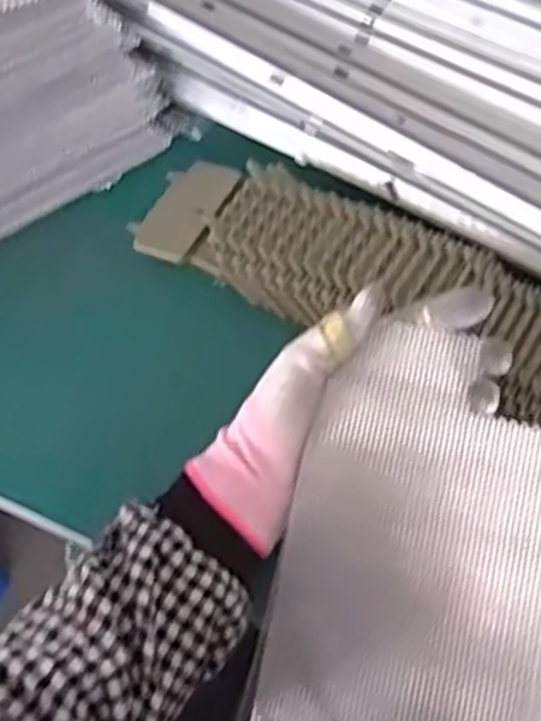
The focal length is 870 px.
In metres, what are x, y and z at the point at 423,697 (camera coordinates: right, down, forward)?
(0.083, 0.176, 0.490)

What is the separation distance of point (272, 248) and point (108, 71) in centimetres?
16.8

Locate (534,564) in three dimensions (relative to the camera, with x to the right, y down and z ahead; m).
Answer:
(0.144, 0.109, 0.485)

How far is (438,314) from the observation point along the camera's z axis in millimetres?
494

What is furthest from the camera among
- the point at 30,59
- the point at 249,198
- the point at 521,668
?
the point at 249,198

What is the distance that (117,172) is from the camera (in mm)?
655

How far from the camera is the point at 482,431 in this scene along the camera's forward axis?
0.488m

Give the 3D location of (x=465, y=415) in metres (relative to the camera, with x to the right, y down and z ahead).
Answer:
(0.110, 0.030, 0.490)

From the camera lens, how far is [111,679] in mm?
432

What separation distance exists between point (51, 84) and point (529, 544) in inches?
16.24

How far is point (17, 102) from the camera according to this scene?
564mm

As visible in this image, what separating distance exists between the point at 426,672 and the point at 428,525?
74 millimetres

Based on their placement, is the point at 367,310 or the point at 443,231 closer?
the point at 367,310

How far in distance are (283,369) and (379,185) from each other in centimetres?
18.6

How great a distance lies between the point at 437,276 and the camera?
0.558 meters

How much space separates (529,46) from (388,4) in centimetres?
10.4

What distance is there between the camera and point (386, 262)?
1.859 ft

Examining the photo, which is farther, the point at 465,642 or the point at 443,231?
the point at 443,231

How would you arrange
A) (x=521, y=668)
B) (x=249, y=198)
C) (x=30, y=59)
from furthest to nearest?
(x=249, y=198)
(x=30, y=59)
(x=521, y=668)

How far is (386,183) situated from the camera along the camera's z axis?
601mm

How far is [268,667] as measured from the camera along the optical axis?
51.1 centimetres

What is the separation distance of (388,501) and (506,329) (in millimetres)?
127

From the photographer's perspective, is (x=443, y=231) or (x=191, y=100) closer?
(x=443, y=231)
